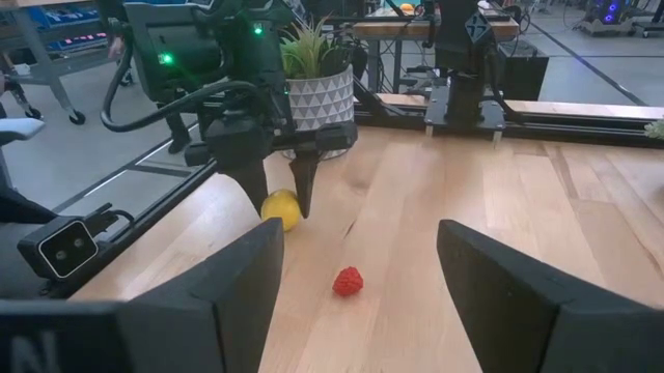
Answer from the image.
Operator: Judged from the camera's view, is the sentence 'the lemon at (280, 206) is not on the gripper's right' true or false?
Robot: True.
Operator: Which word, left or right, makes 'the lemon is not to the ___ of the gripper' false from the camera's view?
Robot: Left.
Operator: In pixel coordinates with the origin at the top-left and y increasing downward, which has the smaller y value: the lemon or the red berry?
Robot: The lemon.
